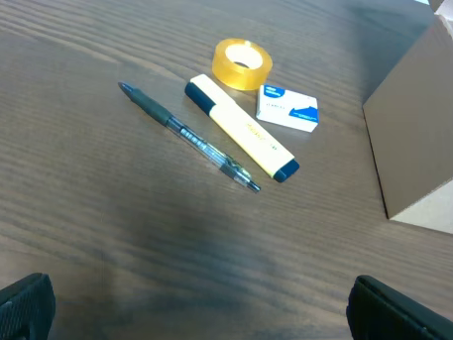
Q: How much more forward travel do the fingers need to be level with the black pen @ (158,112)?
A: 181 millimetres
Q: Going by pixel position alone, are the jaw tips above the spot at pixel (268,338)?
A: yes
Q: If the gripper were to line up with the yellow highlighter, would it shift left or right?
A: right
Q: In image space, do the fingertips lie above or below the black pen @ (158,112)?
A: below
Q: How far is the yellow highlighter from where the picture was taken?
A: 255 millimetres
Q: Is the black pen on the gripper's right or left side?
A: left
